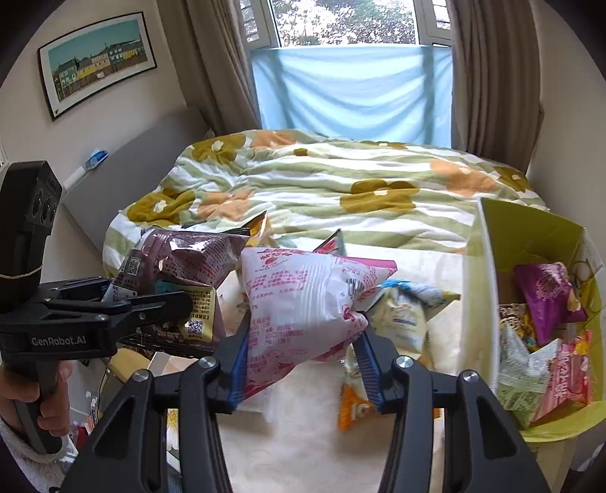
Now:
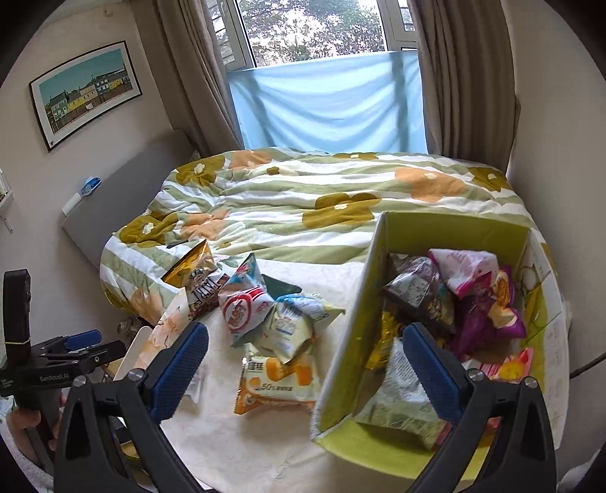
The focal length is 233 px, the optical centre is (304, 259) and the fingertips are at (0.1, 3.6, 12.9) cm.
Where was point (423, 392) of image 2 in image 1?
[537, 366]
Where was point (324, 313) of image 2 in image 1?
[442, 299]
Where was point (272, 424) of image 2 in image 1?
[374, 436]
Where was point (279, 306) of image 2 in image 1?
[394, 293]
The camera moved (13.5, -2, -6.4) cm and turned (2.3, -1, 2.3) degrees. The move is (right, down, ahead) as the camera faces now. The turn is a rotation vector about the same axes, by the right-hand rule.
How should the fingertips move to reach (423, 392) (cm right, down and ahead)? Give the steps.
In image 1: (537, 366)
Lens distortion: too large to triangulate
Depth ≈ 18.1 cm
Right of the camera ≈ 11.9 cm
Down from the camera ≈ 13.2 cm
Offset = (right, down, depth) − fingertips = (11.9, 13.2, 18.1) − (0.1, 3.6, 12.9) = (11.8, 9.6, 5.2) cm
Between the fingers? no
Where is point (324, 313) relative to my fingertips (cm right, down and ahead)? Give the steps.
In image 1: (442, 299)
Lens distortion: too large to triangulate
Depth ≈ 28.3 cm
Right of the camera ≈ 2.5 cm
Down from the camera ≈ 6.8 cm
Offset = (right, down, depth) − fingertips = (2.5, 6.8, 28.3) − (0.1, 3.6, 12.9) = (2.4, 3.2, 15.4) cm
Between the fingers? no
